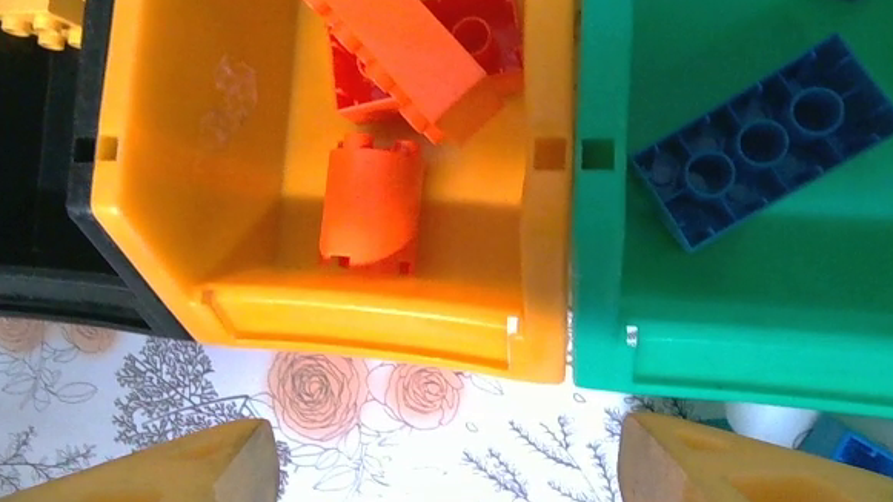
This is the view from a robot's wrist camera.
Is the robot's gripper left of the green bin at [713, 293] in this frame? (Y/N) Answer: Y
in this photo, which way does the black bin at [6, 171] have to slide to end up at the green bin at [713, 293]: right or left? Answer: right
Which horizontal direction does the yellow-orange bin at [191, 155] take toward the black bin at [6, 171] in this image, right or left? Answer: left
Looking at the picture, is the black bin at [6, 171] down or up from the green bin at [713, 293]? Just say which. Answer: up
